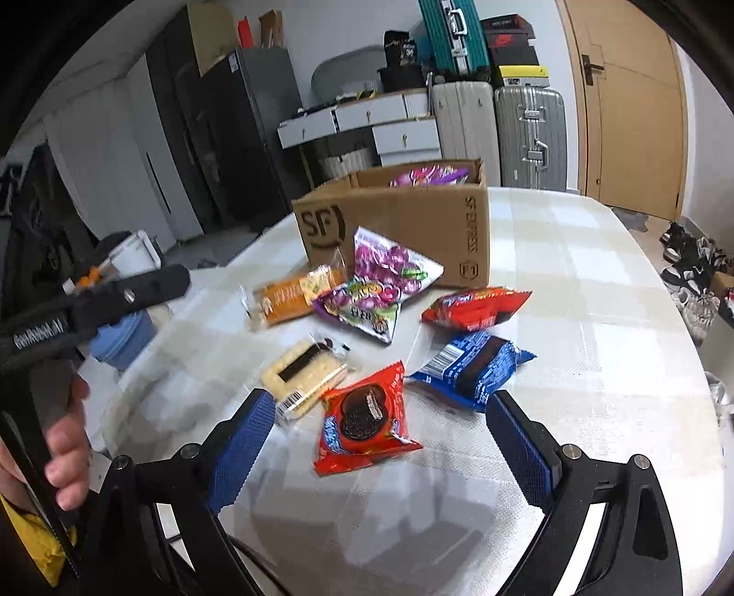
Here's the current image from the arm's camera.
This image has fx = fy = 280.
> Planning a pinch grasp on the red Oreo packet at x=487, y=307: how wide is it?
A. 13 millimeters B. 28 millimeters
B. 28 millimeters
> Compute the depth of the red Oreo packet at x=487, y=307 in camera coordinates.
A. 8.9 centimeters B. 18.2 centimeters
B. 18.2 centimeters
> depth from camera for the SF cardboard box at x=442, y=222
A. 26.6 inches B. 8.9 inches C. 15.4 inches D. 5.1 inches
B. 8.9 inches
